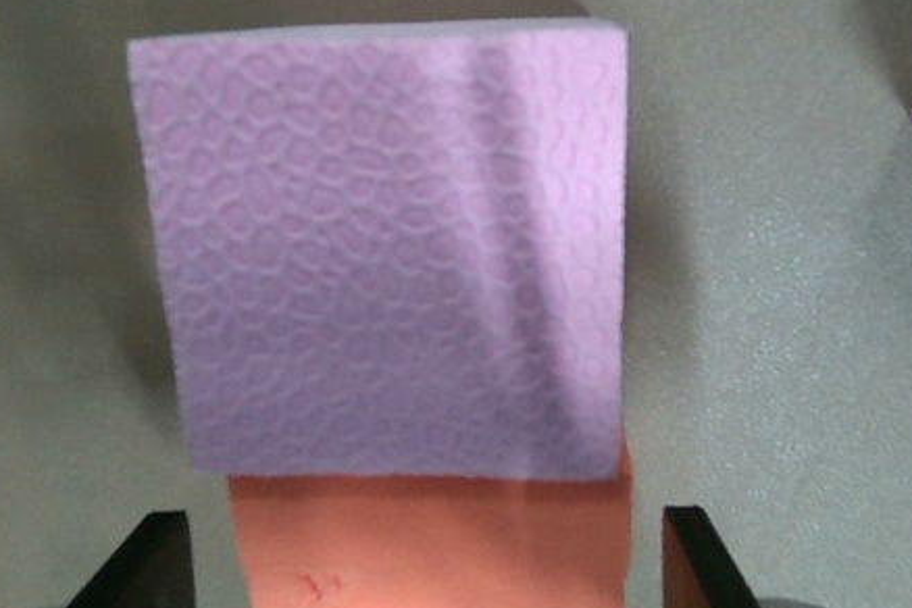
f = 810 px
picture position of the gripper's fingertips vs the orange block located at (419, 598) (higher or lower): higher
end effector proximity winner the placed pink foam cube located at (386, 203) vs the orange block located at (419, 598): the orange block
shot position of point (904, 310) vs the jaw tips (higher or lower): higher
